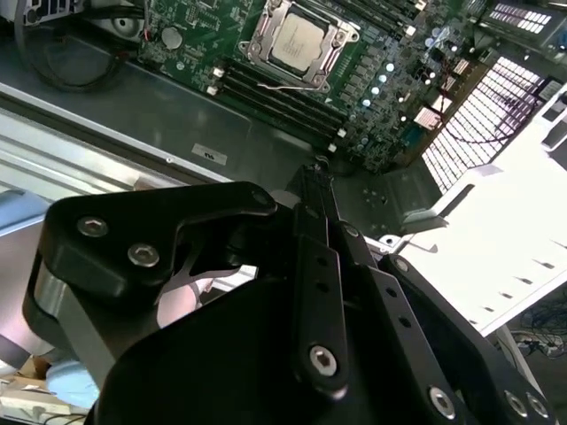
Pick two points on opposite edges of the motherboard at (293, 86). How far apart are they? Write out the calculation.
True size ≈ 27.6 cm
Edges: (187, 86), (457, 86)
Size in the image = 457 − 187 = 270 px
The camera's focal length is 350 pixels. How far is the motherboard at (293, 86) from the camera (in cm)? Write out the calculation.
Distance from the camera = focal length × true size ÷ size in the image = 350 × 27.6 ÷ 270 = 35.8 cm
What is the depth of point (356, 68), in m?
0.35
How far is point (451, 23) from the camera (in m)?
0.32
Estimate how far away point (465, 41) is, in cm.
33.2
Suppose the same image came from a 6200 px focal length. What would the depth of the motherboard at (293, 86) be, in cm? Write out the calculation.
Distance from the camera = focal length × true size ÷ size in the image = 6200 × 27.6 ÷ 270 = 633.8 cm
